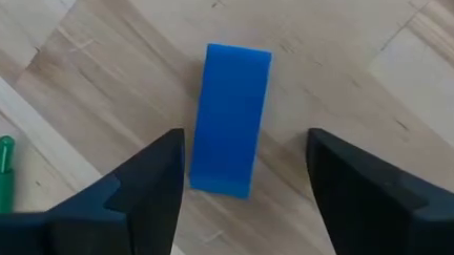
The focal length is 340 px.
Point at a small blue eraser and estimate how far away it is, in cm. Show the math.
Pixel: (235, 76)
Opposite edges: (216, 192), (240, 47)
Size in the image = √((240 - 216)² + (192 - 47)²) = 147 px
True size ≈ 4.6 cm
Distance = focal length × true size / size in the image = 340 × 4.6 / 147 = 10.6 cm
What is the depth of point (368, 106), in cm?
10.4
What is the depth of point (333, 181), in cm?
8.6
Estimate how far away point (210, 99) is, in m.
0.10
